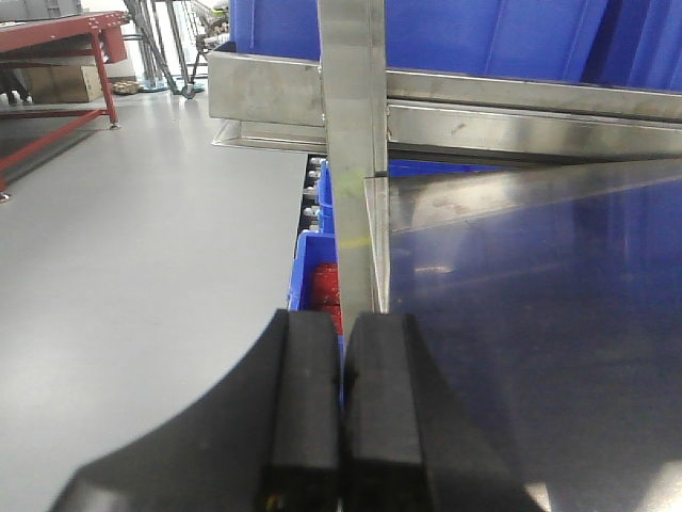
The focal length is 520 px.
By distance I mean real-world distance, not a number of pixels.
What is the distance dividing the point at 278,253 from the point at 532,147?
1.446m

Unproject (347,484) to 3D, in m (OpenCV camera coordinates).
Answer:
(0.003, 0.037, 0.078)

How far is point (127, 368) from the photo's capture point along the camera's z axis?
4.687 ft

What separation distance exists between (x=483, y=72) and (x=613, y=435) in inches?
19.76

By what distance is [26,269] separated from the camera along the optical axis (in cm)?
193.0

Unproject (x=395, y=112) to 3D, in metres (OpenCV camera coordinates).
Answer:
(0.070, -0.125, 0.547)

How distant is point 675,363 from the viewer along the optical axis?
29.5 centimetres

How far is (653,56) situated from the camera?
1.951 ft

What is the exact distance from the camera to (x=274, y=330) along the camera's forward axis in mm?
107

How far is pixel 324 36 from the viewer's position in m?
0.507

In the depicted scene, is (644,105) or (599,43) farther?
(599,43)

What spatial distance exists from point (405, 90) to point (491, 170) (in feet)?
0.435

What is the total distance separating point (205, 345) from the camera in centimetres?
150.2

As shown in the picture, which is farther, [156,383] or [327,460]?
[156,383]

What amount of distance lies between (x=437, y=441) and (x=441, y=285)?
1.005ft

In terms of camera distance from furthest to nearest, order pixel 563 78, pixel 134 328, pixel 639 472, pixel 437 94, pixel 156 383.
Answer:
1. pixel 134 328
2. pixel 156 383
3. pixel 563 78
4. pixel 437 94
5. pixel 639 472

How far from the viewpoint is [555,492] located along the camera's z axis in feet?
0.741

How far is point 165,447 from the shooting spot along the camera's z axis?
7.0 cm

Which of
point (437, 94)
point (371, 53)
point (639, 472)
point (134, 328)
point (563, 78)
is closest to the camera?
point (639, 472)

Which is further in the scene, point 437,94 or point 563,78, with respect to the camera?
point 563,78

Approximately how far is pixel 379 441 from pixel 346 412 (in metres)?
0.010

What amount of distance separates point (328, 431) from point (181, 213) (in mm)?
2309

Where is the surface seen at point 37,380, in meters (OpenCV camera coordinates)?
(-0.769, 0.392, 1.404)
